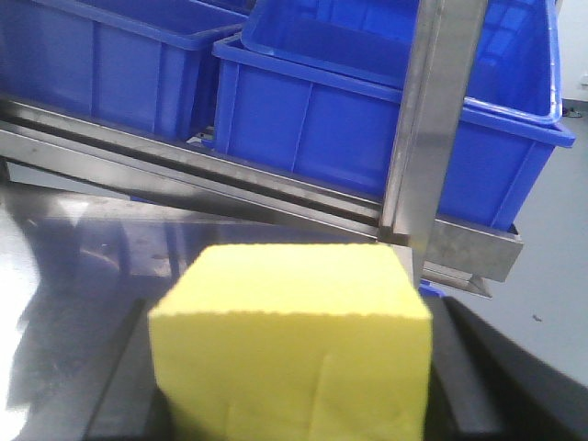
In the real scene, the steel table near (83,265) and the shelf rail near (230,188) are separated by 22.0 cm, point to point.
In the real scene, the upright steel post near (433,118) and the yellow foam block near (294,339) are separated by 49.0 cm, point to point.
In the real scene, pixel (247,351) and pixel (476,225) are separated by 60.9 cm, point to point.
